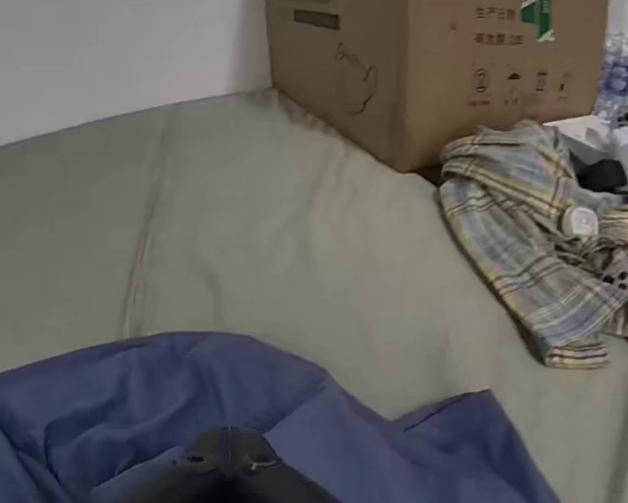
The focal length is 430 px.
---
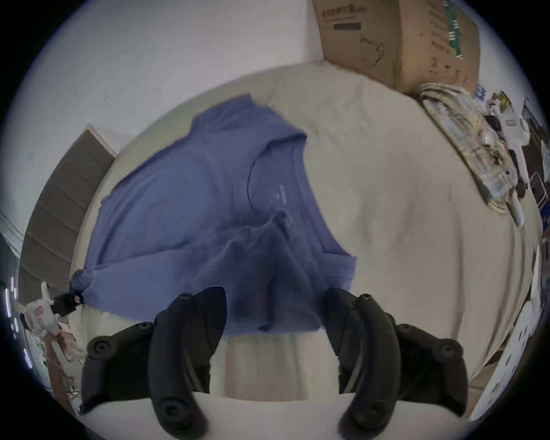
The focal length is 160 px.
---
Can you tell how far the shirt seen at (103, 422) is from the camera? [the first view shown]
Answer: The depth is 26.7 centimetres.
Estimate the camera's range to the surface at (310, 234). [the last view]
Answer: That's 16.8 centimetres.
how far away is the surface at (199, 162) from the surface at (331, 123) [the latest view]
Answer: About 25.8 centimetres.
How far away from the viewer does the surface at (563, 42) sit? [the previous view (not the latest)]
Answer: Its depth is about 65.9 centimetres.
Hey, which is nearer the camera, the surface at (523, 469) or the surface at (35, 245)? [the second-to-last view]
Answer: The surface at (523, 469).
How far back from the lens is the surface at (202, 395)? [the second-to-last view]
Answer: Depth: 29.5 centimetres.
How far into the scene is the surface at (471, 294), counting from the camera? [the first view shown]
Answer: It's 42.7 centimetres away.
